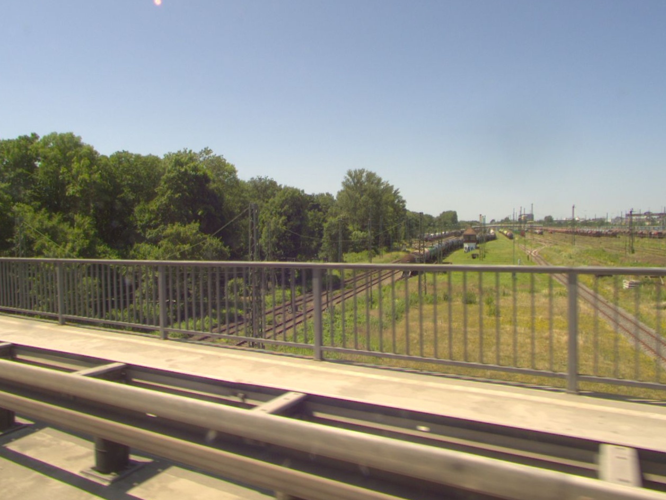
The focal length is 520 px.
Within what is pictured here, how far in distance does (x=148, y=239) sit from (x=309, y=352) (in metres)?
43.9

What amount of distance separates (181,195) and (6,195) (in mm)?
22501

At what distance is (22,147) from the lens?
68115 millimetres

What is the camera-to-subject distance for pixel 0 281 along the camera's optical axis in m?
8.73

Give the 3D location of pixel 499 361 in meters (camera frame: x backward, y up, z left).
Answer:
(-38.84, -7.71, -11.93)

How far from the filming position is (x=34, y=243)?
53.5 m

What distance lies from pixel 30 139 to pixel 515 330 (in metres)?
69.1

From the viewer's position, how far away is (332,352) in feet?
123

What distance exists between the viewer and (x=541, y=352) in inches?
1630

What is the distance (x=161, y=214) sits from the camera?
7330cm

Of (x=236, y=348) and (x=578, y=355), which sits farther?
(x=236, y=348)

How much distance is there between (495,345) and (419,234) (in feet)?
85.7

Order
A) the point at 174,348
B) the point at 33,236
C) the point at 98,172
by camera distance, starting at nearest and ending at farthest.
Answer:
the point at 174,348
the point at 33,236
the point at 98,172

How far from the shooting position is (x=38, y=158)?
248ft

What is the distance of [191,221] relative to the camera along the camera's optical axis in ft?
240

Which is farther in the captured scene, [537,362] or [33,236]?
[33,236]

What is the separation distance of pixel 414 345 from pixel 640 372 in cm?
1560

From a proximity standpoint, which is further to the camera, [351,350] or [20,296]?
[351,350]

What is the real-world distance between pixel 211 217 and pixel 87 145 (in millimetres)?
21096

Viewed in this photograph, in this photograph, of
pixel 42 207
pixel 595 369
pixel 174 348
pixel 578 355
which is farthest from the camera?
pixel 42 207

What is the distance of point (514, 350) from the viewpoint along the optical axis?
42.1 m

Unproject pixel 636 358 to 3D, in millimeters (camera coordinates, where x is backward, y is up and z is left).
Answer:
(-39972, -7599, -21908)

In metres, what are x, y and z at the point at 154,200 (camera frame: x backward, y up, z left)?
(-72.52, 6.80, 25.52)
